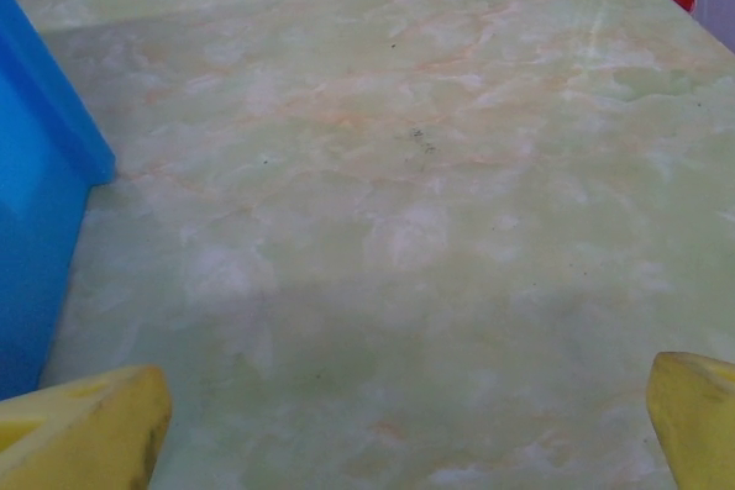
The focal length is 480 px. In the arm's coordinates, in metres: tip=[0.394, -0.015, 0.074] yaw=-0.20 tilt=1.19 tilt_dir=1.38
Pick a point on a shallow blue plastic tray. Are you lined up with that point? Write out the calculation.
Shallow blue plastic tray: at (54, 156)
Where the gripper would land, going straight down: (413, 467)
Gap right in the picture ≈ -0.140 m
Gap up in the picture ≈ 0.106 m
Picture right, in the arm's axes = (cos(yaw), sin(yaw)) = (cos(-0.20), sin(-0.20)) = (0.980, -0.199)
Picture up, in the arm's axes = (-sin(yaw), cos(yaw)) = (0.199, 0.980)
Move = gap right × picture right + gap up × picture up = -0.140 × (0.980, -0.199) + 0.106 × (0.199, 0.980) = (-0.116, 0.132) m
Goal = tip + move = (0.394, -0.015) + (-0.116, 0.132) = (0.278, 0.117) m
Distance to move = √((-0.116)² + 0.132²) = 0.176 m
Lined up (within 0.02 m)? 0.176 ≥ 0.02, so no
